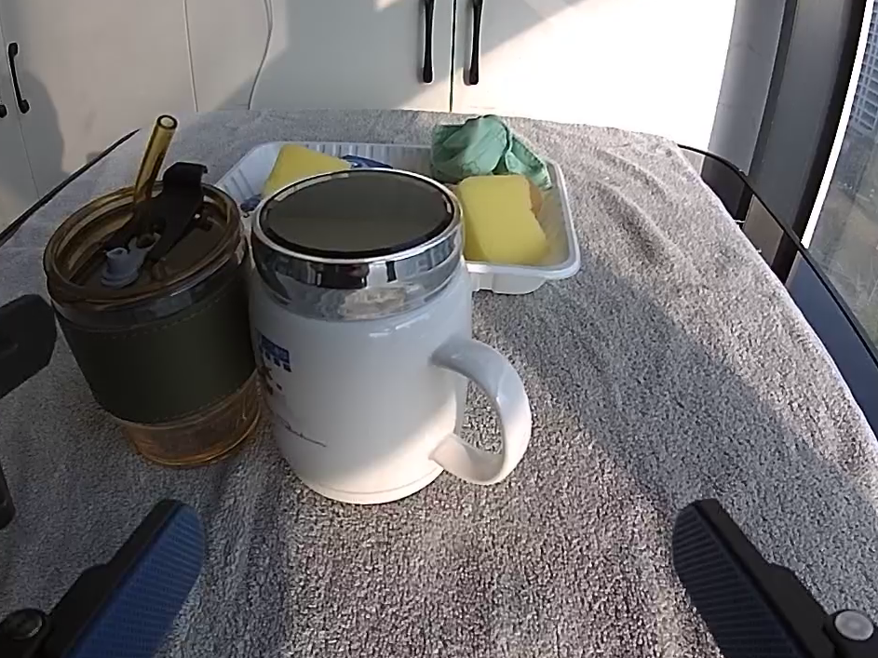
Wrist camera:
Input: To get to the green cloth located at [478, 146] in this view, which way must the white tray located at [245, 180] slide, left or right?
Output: right
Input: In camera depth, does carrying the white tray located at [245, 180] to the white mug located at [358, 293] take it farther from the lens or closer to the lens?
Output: closer
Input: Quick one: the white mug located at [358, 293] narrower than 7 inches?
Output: yes
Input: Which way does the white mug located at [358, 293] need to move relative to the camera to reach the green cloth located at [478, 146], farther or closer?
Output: farther
